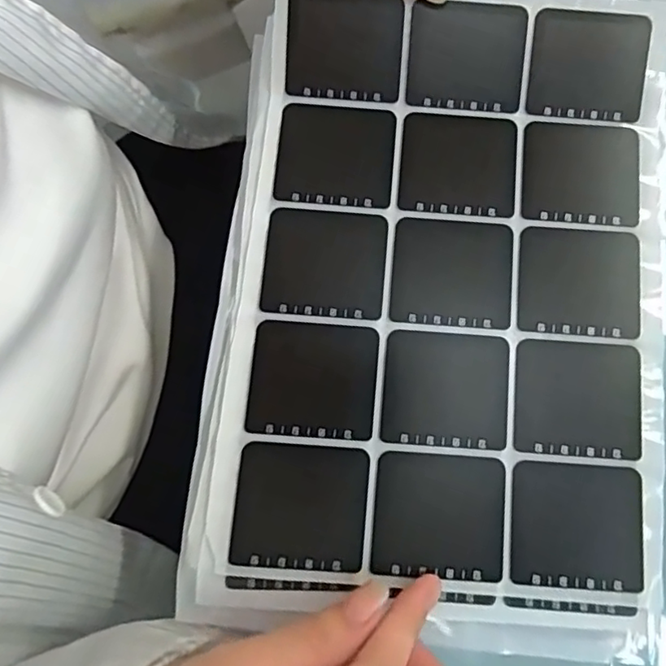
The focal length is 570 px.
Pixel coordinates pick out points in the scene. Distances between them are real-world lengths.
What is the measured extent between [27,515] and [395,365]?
181 mm

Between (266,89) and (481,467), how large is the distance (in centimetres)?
20.3

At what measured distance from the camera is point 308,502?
261 mm

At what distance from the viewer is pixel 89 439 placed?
13.36 inches

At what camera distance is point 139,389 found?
1.181 ft

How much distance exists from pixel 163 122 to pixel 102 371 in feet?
0.51

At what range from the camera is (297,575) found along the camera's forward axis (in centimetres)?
25.8

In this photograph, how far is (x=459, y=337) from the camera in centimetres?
25.7

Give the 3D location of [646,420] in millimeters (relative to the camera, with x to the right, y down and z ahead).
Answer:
(139, 38, 245)

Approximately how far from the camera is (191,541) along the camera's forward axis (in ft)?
0.87

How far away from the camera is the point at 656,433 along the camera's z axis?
0.24 m

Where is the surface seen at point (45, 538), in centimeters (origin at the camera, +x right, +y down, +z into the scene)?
(-13.3, 9.4, 30.9)

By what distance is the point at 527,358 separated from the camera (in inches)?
9.98

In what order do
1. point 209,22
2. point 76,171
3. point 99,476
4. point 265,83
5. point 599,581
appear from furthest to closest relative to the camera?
point 209,22 → point 99,476 → point 76,171 → point 265,83 → point 599,581

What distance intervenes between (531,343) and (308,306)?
0.10m

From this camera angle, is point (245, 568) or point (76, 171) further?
point (76, 171)

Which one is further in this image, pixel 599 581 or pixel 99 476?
pixel 99 476

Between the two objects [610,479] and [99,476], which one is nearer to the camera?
[610,479]

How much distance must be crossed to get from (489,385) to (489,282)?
0.153 feet

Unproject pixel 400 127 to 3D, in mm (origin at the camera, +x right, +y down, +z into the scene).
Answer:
(34, -101, 265)

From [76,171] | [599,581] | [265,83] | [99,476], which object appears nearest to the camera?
[599,581]

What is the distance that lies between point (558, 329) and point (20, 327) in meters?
0.24

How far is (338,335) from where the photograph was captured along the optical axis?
26.4cm
